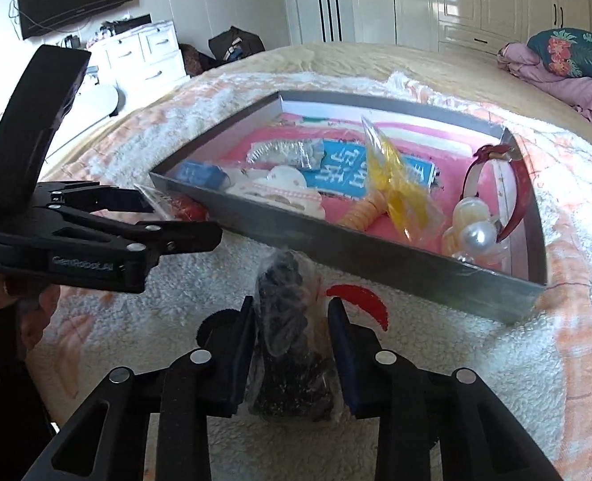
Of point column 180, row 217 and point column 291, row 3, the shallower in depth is point column 180, row 217.
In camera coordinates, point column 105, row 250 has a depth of 3.3 in.
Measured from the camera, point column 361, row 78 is 19.6 in away.
